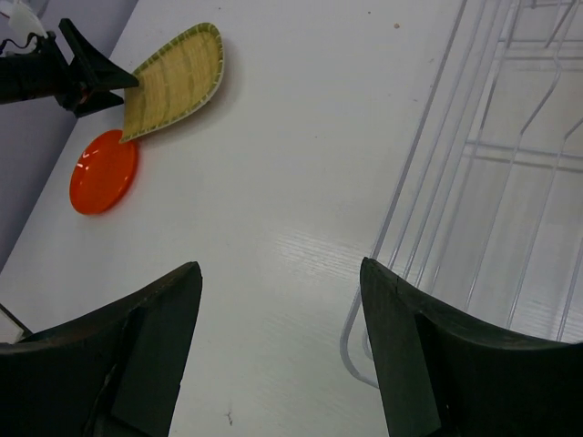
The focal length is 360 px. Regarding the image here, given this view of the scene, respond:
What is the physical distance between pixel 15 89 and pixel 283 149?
36.0cm

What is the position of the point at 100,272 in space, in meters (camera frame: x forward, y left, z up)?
(0.530, 0.286, -0.076)

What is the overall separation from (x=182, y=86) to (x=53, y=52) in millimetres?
174

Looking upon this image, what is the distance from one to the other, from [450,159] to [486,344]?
0.320 m

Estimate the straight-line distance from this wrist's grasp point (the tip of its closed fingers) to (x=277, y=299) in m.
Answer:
0.243

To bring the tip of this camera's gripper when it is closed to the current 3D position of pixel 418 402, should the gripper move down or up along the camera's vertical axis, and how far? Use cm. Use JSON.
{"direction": "down", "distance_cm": 2.2}

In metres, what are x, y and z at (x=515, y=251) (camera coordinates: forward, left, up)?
(0.297, -0.185, -0.025)

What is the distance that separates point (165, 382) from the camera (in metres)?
0.107

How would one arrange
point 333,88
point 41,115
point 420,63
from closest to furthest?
point 420,63
point 333,88
point 41,115

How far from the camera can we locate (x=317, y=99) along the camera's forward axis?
445 mm

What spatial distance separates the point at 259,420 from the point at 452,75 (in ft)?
1.321

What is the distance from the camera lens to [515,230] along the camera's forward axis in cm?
30.2

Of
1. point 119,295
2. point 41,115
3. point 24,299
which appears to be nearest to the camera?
point 119,295

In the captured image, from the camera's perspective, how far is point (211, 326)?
0.411m

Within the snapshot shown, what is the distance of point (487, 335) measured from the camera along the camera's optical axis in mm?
71

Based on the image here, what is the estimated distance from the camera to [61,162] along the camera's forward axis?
2.250 ft

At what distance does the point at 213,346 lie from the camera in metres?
0.401

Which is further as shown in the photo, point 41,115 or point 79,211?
point 41,115

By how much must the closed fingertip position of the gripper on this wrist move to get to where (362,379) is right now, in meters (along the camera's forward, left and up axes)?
(0.165, -0.066, -0.119)

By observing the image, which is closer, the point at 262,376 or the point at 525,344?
the point at 525,344

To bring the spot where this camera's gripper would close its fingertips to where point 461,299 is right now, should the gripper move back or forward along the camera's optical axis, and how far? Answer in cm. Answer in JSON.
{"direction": "forward", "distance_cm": 15.6}

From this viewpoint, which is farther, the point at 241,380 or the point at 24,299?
the point at 24,299

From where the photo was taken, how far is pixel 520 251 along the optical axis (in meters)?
0.296

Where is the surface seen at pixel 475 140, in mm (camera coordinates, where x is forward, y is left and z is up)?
(341, -173, 77)

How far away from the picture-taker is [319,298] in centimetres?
36.3

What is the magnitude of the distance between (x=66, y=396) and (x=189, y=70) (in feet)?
1.932

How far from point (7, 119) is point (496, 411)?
81.5 cm
